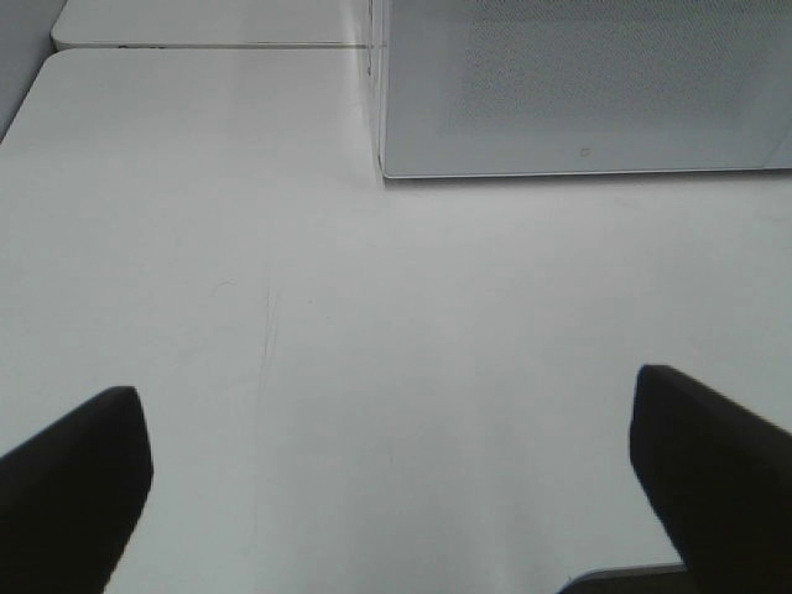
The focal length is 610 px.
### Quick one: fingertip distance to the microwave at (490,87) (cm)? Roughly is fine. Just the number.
39

